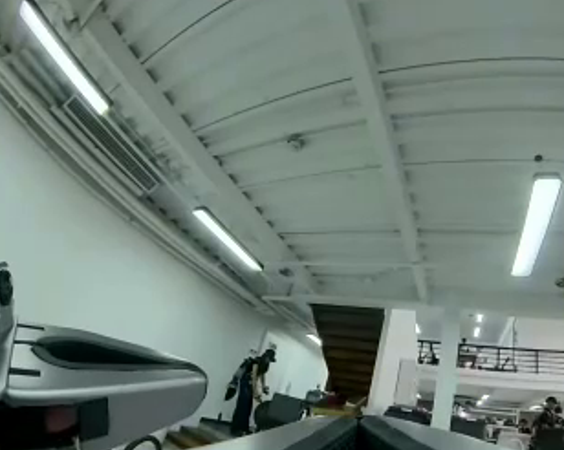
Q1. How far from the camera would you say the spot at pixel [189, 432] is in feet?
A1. 11.5 feet.

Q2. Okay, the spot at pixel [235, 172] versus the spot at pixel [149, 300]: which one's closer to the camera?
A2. The spot at pixel [235, 172].

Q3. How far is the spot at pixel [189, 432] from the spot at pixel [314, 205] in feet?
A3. 12.4 feet.

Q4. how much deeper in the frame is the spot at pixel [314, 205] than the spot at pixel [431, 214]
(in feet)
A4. 1.9 feet.

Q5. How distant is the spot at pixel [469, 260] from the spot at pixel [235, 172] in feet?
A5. 8.7 feet.

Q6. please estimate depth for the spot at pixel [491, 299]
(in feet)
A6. 8.9 feet.

